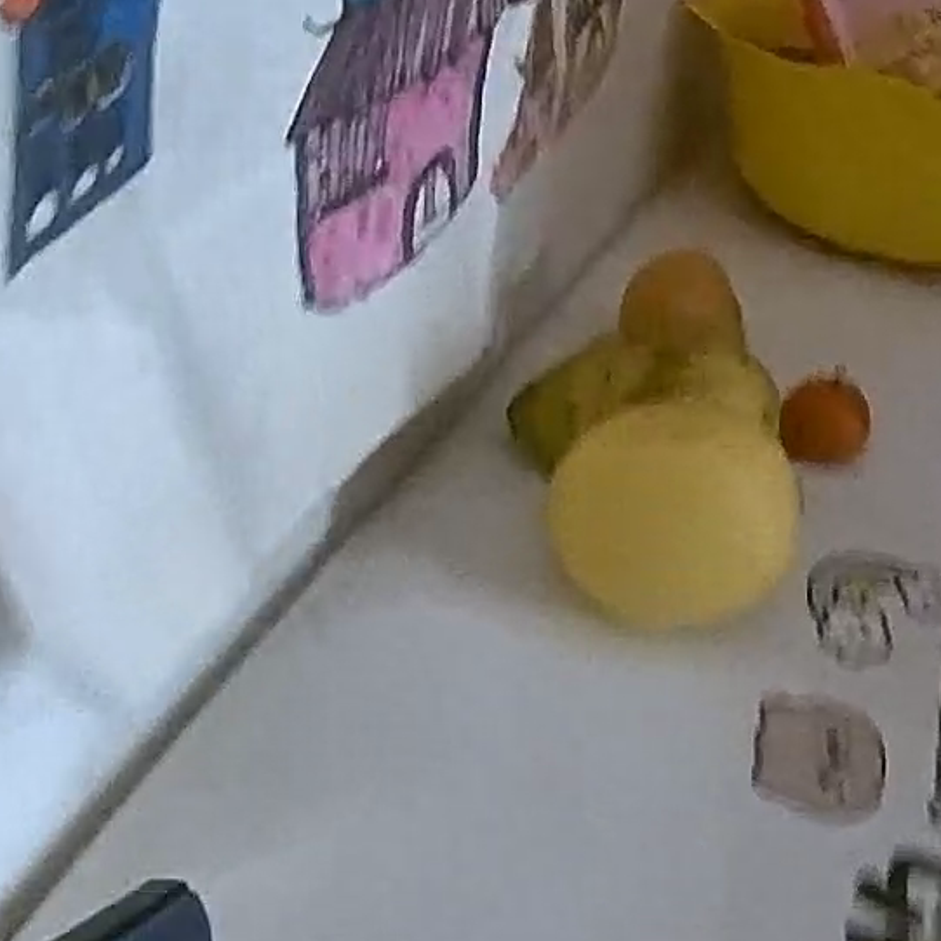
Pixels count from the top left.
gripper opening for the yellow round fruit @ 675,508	6.0 centimetres
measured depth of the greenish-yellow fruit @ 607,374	34.5 centimetres
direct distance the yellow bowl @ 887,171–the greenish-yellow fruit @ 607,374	22.6 centimetres
